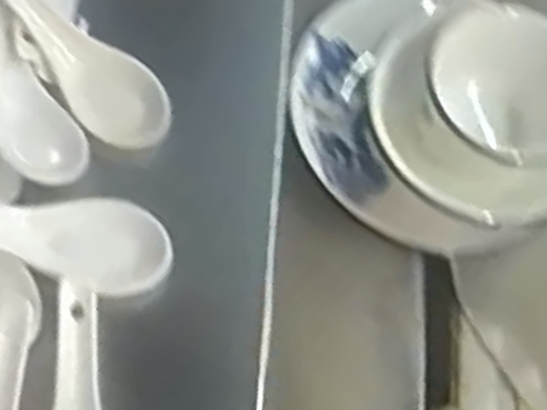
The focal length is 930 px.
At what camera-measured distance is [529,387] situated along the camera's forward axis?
1.529ft

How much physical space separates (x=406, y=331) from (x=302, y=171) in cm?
9.2

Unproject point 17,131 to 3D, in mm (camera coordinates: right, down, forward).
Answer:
(-120, -35, 426)

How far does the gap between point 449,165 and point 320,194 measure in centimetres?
6.4

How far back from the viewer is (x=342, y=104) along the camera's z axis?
0.491m

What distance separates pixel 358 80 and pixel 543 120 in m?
0.095

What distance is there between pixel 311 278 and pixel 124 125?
0.115m

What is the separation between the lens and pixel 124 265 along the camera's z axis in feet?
1.351

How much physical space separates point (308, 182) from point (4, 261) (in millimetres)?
152

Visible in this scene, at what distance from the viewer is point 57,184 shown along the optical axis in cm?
40.9

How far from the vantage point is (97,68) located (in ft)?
1.451

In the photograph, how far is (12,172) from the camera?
0.411 metres

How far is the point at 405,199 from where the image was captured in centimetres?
47.0

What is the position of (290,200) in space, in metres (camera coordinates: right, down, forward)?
(0.007, -0.002, 0.454)

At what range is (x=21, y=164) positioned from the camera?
1.354 ft

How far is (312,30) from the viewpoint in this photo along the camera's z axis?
1.615 ft

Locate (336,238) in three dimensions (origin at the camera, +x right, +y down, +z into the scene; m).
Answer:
(0.030, 0.016, 0.453)
